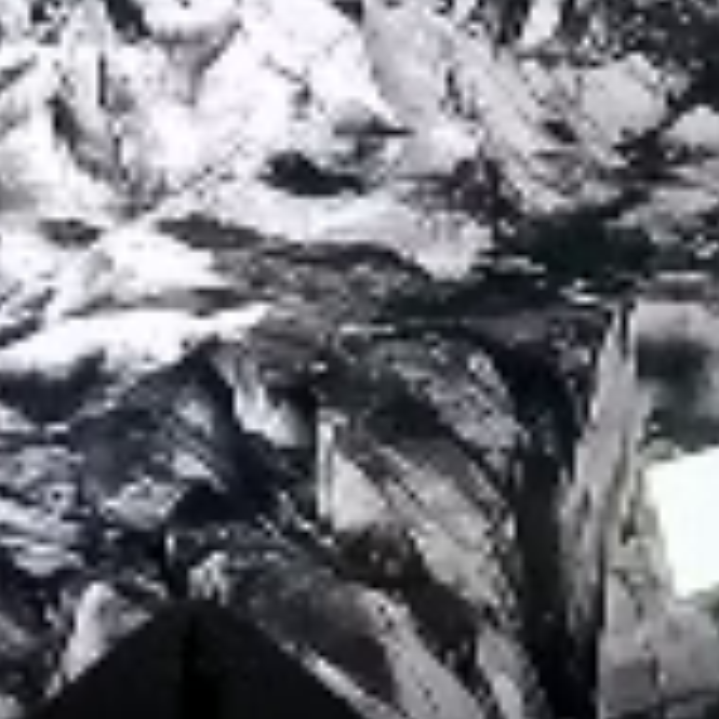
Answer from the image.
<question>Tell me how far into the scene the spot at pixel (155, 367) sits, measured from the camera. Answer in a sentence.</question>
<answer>The z-distance from the camera to the spot at pixel (155, 367) is 50.8 cm.</answer>
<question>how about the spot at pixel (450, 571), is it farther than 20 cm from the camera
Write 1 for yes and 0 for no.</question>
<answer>1</answer>
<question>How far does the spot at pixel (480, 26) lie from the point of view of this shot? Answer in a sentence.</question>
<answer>The estimated depth of the spot at pixel (480, 26) from the camera is 55.6 cm.</answer>
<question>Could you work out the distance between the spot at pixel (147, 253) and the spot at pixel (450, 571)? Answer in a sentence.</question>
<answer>In the real scene, the spot at pixel (147, 253) and the spot at pixel (450, 571) are separated by 12.9 cm, point to point.</answer>
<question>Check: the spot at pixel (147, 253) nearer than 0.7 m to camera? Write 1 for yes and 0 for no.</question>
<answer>1</answer>
